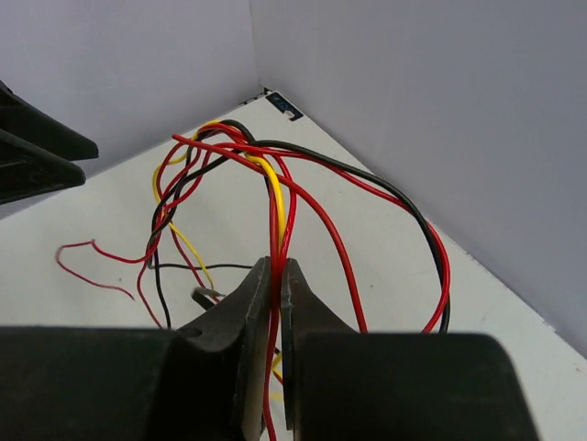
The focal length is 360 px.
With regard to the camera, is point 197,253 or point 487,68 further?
point 197,253

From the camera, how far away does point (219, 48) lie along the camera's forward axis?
757 mm

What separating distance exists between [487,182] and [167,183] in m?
0.560

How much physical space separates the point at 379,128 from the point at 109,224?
51.8 centimetres

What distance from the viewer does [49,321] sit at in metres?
0.551

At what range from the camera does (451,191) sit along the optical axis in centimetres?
57.6

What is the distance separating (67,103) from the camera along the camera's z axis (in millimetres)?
640

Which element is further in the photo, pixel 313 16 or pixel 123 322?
pixel 313 16

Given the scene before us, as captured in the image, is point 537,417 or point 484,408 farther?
point 537,417

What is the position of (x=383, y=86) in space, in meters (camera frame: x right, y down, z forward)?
(0.145, -0.224, 0.578)

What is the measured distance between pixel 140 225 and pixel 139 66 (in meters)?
0.303

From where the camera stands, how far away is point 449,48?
0.451 meters

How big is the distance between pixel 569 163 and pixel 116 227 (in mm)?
682

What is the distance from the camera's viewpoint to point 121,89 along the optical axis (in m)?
0.684

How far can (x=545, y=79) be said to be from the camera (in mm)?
381

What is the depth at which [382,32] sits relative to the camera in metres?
0.522

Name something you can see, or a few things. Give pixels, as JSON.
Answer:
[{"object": "cables", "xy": [275, 207]}]

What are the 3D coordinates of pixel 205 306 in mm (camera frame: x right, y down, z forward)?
(-137, 125, 559)
